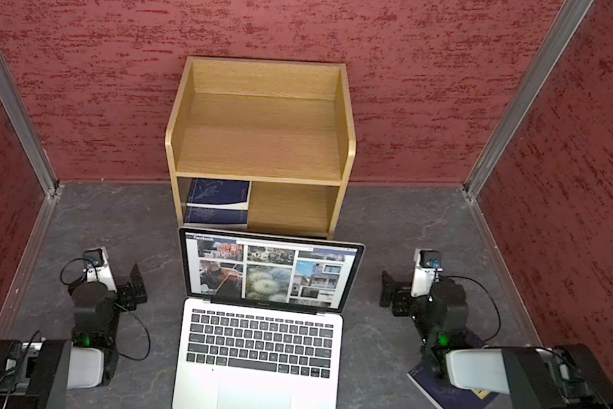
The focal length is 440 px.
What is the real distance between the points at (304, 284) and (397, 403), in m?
0.32
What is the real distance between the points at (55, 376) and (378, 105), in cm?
92.0
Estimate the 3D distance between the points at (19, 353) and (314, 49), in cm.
80.4
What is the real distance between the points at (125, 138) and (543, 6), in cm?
97.3
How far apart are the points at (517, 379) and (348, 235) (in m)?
0.66
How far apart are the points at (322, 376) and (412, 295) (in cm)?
23.1
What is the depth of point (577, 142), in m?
0.90
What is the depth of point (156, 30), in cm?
92.8
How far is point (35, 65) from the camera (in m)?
0.99
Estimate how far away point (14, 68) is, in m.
1.00
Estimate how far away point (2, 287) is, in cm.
103.7
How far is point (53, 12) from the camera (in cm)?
90.7
